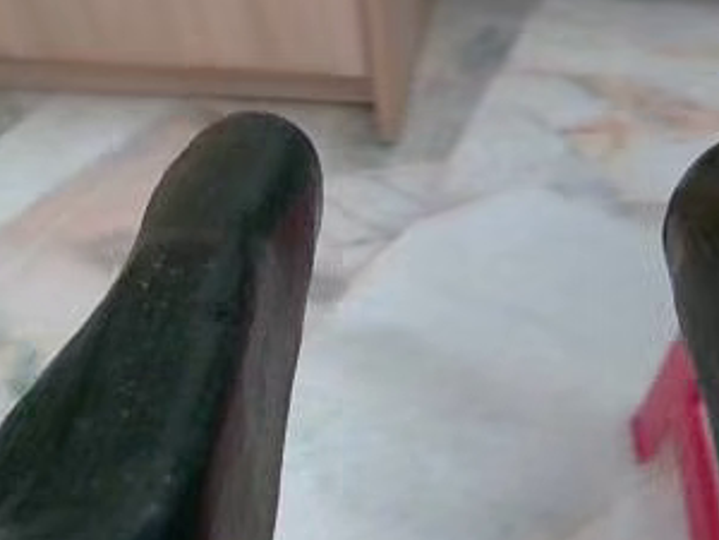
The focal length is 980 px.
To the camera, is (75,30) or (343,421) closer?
(343,421)

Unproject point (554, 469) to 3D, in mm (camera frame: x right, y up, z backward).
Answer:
(147, -148, -744)

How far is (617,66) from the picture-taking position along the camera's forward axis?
1.008m

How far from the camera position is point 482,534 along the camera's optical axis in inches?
28.34

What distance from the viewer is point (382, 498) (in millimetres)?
746

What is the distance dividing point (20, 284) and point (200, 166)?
86.4 cm

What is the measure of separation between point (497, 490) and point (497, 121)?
39.6cm

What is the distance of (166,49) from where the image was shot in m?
0.928

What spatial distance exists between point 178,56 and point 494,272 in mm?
367

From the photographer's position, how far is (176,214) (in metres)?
0.082

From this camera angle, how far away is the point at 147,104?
104.0cm

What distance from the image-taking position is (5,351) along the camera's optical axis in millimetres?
865

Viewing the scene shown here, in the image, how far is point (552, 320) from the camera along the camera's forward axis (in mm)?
827

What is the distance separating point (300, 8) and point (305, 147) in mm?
786

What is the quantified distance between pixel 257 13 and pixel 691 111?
444 mm

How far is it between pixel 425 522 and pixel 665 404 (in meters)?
0.193

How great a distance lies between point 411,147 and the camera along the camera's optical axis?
966 mm

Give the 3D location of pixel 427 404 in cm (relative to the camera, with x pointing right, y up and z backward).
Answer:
(5.5, -10.5, -79.0)

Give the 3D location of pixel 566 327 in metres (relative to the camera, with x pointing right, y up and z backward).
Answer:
(0.174, -0.047, -0.821)
